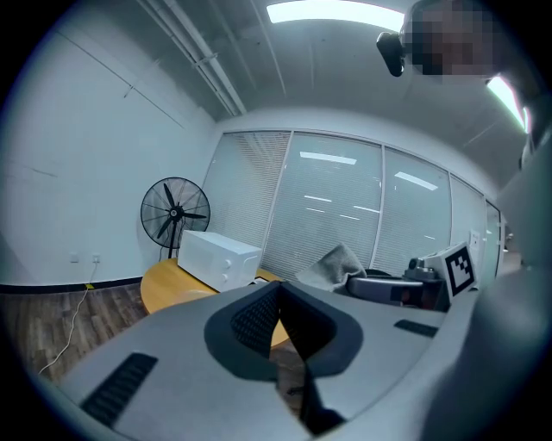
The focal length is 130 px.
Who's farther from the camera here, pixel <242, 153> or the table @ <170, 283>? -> pixel <242, 153>
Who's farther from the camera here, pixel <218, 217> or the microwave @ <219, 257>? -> pixel <218, 217>
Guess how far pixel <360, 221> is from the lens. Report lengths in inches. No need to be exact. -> 44 in
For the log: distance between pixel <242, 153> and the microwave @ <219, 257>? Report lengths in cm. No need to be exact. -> 142 cm
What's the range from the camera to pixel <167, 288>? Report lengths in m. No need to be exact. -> 0.47 m
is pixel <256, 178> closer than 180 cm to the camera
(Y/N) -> Y
